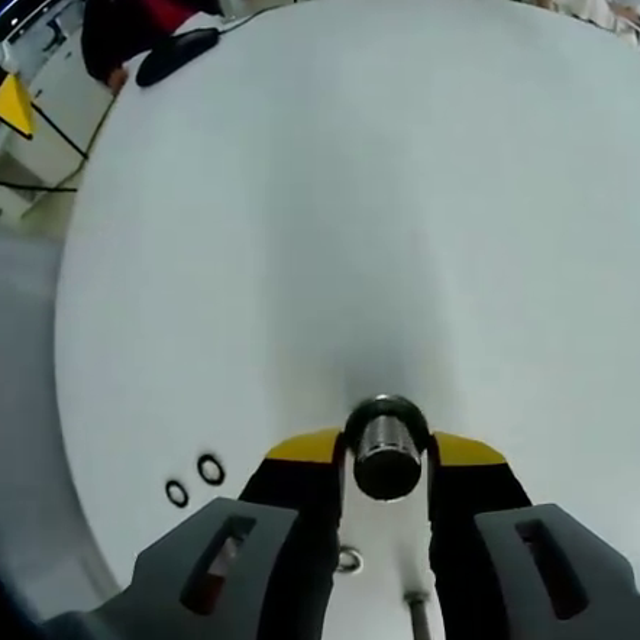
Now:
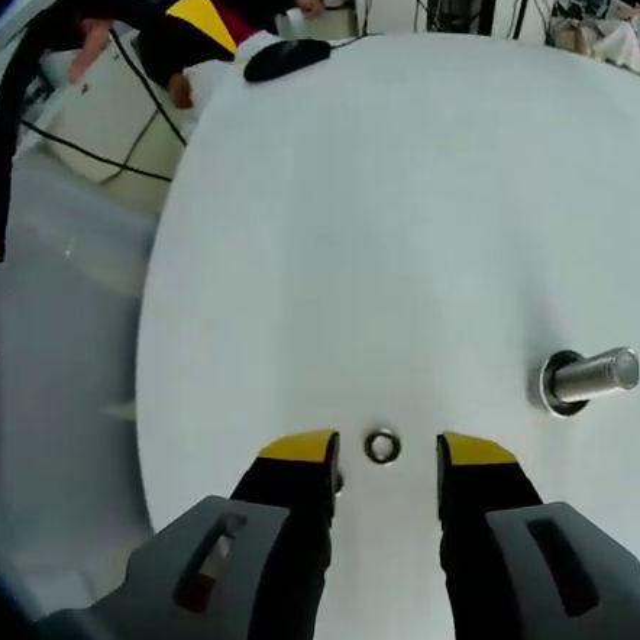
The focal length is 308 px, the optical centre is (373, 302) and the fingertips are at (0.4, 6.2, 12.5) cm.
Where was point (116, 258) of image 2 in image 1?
[32, 288]
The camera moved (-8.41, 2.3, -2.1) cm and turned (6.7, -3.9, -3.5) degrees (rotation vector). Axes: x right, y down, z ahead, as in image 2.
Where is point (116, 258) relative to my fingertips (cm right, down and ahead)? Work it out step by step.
Match in image 1: (32, 288)
Lens distortion: too large to triangulate
Depth by eye: about 18.2 cm
Right of the camera: about -20.7 cm
Down from the camera: about -3.5 cm
Offset = (right, down, depth) - fingertips = (-20.7, -3.5, 18.2) - (0.4, 6.2, 12.5) = (-21.1, -9.7, 5.7) cm
Between the fingers? no
